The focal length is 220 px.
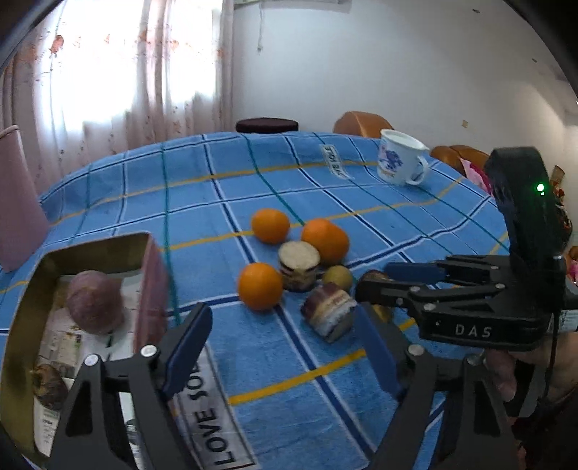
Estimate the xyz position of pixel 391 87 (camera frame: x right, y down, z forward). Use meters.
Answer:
(1.197, -1.747, 1.727)

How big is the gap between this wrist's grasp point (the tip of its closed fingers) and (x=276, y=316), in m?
0.037

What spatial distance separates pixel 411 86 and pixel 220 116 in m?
2.141

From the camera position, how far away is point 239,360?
5.18 inches

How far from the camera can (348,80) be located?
1780mm

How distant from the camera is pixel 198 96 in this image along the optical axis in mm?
1523

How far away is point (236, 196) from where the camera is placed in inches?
11.75

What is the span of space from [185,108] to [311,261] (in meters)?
1.796

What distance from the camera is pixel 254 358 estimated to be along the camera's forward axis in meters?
0.134

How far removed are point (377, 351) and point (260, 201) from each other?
24.8cm

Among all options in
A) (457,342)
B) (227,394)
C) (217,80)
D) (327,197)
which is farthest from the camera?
(217,80)

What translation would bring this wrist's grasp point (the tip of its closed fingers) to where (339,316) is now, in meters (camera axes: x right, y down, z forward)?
(0.036, 0.009, 0.001)

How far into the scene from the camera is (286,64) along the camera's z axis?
176.3 centimetres

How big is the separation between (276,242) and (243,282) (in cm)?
7.9

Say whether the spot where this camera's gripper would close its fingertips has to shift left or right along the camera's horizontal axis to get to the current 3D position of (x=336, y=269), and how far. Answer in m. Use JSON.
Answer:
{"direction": "right", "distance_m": 0.044}

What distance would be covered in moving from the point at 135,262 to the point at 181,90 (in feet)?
5.704

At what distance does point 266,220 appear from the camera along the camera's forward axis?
0.708 ft

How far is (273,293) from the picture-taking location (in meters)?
0.157

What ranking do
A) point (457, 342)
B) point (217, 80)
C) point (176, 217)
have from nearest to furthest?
point (457, 342) → point (176, 217) → point (217, 80)

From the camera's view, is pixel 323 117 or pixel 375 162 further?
pixel 323 117

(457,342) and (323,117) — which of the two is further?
(323,117)

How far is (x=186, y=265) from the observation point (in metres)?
0.194

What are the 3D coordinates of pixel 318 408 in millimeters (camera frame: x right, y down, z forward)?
(22, 99, 108)

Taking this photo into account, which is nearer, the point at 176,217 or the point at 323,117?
the point at 176,217

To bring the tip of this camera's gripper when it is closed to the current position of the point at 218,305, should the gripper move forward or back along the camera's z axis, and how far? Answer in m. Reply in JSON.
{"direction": "forward", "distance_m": 0.034}

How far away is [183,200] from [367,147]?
15.92 inches

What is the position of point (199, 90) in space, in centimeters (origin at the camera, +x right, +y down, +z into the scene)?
(-73.8, -139.5, 150.1)
